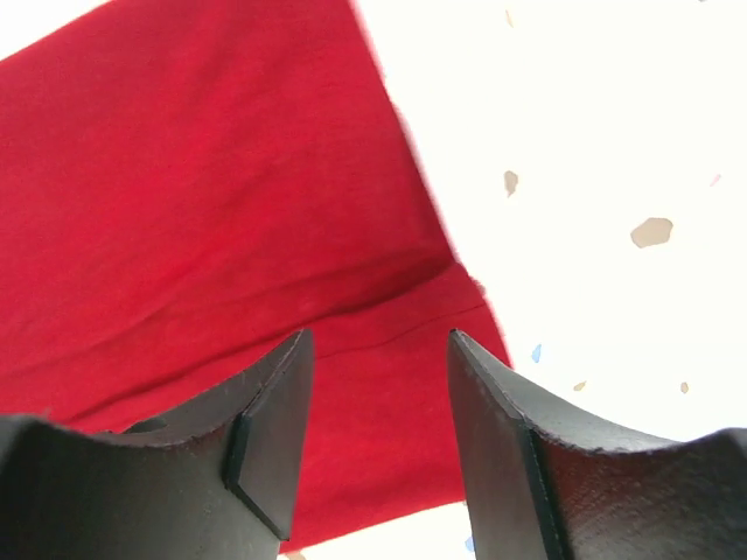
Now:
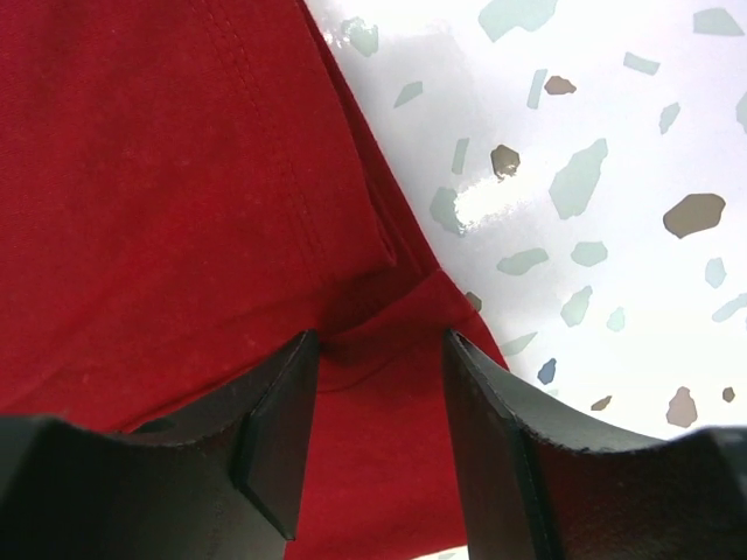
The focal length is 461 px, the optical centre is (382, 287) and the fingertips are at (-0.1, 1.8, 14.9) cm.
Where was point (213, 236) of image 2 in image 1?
[289, 217]
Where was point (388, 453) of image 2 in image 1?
[405, 409]
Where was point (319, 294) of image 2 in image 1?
[362, 268]
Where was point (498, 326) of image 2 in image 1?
[498, 308]
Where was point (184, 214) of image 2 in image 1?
[273, 197]
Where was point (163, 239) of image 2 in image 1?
[255, 215]
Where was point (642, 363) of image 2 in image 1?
[612, 351]
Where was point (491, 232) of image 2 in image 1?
[497, 232]
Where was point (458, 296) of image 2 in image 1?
[469, 286]
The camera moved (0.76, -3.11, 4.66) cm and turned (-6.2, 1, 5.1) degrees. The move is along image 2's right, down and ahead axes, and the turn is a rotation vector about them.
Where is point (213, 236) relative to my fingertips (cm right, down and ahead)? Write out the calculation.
In image 1: (289, 217)
Lens distortion: small
Corrected for the turn = (289, 217) rotated by (6.2, -1, -5.1) degrees = (270, 174)
Disparity in y = 174 - 236 = -62 px
Pixels from centre = 174 - 287 = -113 px
Depth = (focal length * move down - pixels from centre * move ahead) / disparity = (461 * (-3.11) - (-113) * 4.66) / (-62) = (-1433.71 - (-526.58)) / (-62) = -907.13 / (-62) = 14.6 cm
Right of the camera = (x - centre x) * depth / focal length = (213 - 382) * 14.6 / 461 = -5.4 cm
Down from the camera = (y - centre y) * depth / focal length = (236 - 287) * 14.6 / 461 = -1.6 cm
From the fingertips = (right, down, depth) - fingertips = (-5.4, -1.6, 14.6) - (-0.1, 1.8, 14.9) = (-5.3, -3.4, -0.3) cm
Would closing now pinch that exact spot? no
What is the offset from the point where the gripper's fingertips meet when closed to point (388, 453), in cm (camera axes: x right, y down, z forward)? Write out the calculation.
In image 1: (405, 409)
Lens distortion: small
Corrected for the turn = (405, 409) rotated by (6.2, -1, -5.1) degrees = (405, 355)
Disparity in y = 355 - 453 = -98 px
Pixels from centre = 355 - 287 = 68 px
Depth = (focal length * move down - pixels from centre * move ahead) / disparity = (461 * (-3.11) - 68 * 4.66) / (-98) = (-1433.71 - 316.88) / (-98) = -1750.59 / (-98) = 17.9 cm
Right of the camera = (x - centre x) * depth / focal length = (388 - 382) * 17.9 / 461 = 0.2 cm
Down from the camera = (y - centre y) * depth / focal length = (453 - 287) * 17.9 / 461 = 6.4 cm
From the fingertips = (right, down, depth) - fingertips = (0.2, 6.4, 17.9) - (-0.1, 1.8, 14.9) = (0.3, 4.6, 3.0) cm
Would closing now pinch that exact spot? no
